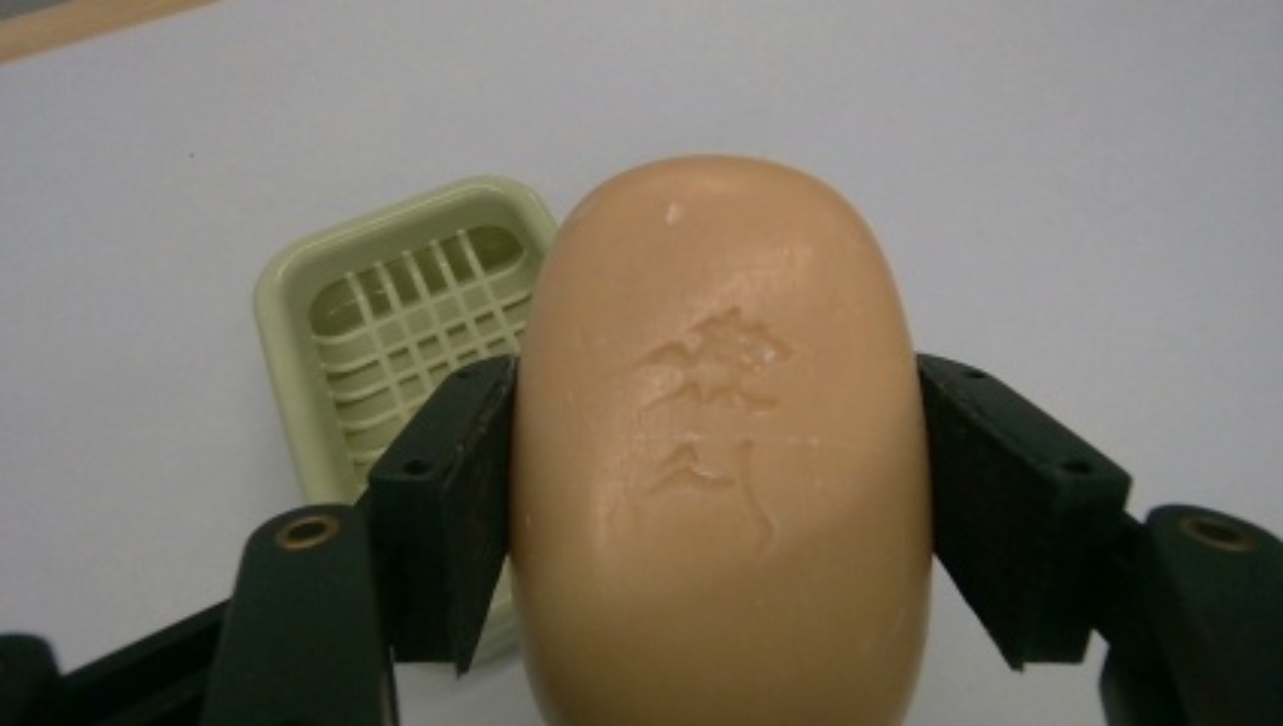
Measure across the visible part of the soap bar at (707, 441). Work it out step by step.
Actual size ≈ 5.2 cm
Edge pixels: (515, 441), (924, 441)
Size in the image = 924 - 515 = 409 px
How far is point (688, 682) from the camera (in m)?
0.071
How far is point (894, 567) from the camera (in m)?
0.076
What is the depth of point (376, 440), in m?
0.172
